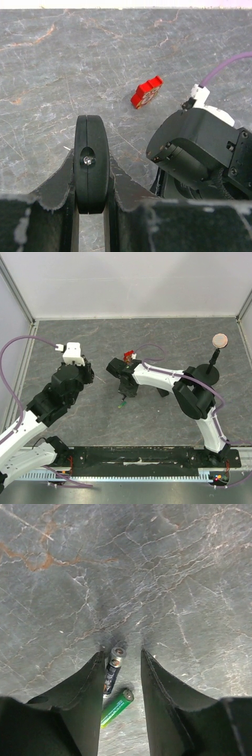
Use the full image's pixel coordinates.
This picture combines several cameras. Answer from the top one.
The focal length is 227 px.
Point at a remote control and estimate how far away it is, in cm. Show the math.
Location: (91, 132)
Endpoints: (91, 115), (91, 214)
Span in pixels = 214 − 115 = 99 px
Physical span ≈ 3.7 cm
Distance = focal length × physical span / span in pixels = 227 × 3.7 / 99 = 8.5 cm
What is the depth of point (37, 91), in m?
0.463
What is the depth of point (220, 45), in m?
0.570
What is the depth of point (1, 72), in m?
0.474
